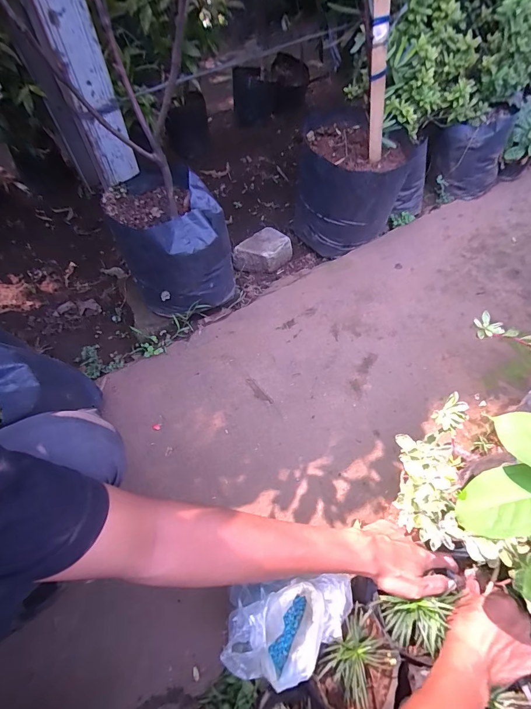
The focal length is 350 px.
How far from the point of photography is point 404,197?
0.947 m

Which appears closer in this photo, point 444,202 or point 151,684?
point 151,684

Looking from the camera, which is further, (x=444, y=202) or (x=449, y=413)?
(x=444, y=202)

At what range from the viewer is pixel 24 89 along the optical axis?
0.854 metres

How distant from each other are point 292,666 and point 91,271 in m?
1.004

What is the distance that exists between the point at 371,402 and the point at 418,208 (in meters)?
0.634

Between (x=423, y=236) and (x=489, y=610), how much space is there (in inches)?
32.07

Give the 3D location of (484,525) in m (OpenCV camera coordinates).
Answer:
(0.170, 0.133, 0.272)

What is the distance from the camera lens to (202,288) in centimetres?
71.2

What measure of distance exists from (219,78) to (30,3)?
117.3 cm

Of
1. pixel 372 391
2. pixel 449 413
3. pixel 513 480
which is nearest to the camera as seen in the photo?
pixel 513 480

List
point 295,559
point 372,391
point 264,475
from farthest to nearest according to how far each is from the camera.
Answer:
point 372,391, point 264,475, point 295,559

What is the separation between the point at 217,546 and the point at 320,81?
1.736 metres

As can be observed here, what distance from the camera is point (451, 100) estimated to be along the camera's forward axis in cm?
81.4

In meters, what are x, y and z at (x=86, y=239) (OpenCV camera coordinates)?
(-0.546, -0.352, 1.069)

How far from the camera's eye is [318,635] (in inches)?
16.07

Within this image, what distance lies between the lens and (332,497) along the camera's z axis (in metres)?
0.603

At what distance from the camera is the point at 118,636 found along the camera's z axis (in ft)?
1.656

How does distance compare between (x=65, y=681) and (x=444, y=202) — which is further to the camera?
(x=444, y=202)

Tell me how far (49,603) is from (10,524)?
391mm

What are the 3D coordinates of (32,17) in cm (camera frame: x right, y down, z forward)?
(-34.8, -50.3, 52.3)

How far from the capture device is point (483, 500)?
0.282 meters

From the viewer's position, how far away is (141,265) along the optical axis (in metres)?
0.661
